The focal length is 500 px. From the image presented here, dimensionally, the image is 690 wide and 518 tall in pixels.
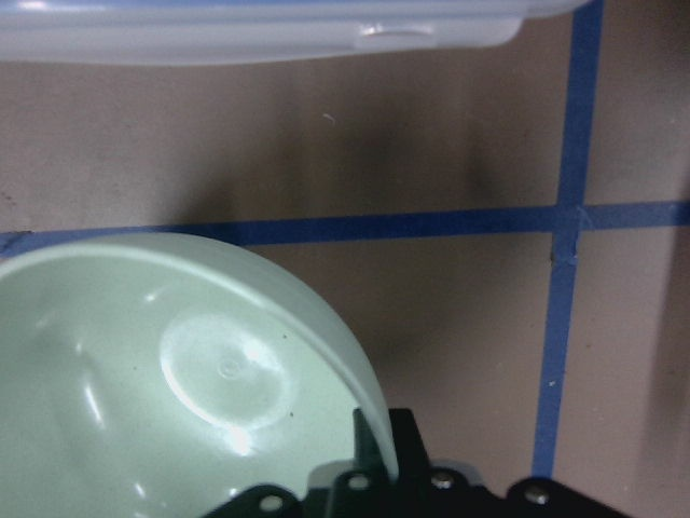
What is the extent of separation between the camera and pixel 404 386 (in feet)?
0.723

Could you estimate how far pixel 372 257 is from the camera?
0.656 ft

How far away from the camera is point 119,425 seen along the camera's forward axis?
0.182 meters

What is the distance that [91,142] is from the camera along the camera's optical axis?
188mm

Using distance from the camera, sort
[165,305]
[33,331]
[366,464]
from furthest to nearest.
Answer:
[165,305]
[33,331]
[366,464]

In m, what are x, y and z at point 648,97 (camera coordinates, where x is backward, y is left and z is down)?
(-0.176, -0.106, -0.057)

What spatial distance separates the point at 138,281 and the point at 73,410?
5.4cm

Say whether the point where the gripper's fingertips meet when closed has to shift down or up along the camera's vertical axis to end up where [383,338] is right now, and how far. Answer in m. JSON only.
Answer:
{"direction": "up", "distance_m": 0.024}

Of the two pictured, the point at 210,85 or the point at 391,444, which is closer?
the point at 391,444

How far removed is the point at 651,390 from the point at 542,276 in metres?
0.075

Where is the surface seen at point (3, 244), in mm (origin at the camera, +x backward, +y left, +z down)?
(-203, 140, -6)

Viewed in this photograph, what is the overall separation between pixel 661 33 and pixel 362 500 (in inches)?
6.92

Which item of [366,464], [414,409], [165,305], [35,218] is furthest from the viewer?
[414,409]

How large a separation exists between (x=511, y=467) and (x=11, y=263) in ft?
0.711

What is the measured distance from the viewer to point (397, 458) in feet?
0.425

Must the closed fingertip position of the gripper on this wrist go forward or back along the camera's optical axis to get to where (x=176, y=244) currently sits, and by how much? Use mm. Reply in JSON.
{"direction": "back", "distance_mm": 26}

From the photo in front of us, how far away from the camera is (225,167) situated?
0.622ft

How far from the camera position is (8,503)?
154 mm

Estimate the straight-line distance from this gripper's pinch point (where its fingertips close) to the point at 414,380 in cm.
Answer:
6.2

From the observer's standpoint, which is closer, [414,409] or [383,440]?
[383,440]

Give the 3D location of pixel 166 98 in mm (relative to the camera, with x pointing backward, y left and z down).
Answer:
(-182, 65, -58)

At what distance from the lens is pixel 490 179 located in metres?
0.188

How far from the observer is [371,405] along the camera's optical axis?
12.9 centimetres

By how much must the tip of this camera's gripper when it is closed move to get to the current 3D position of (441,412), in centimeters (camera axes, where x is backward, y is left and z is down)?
(-6.5, -3.0, 1.1)

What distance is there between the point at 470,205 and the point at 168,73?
12.1 centimetres

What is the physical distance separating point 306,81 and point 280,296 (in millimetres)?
87

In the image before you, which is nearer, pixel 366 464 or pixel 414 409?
pixel 366 464
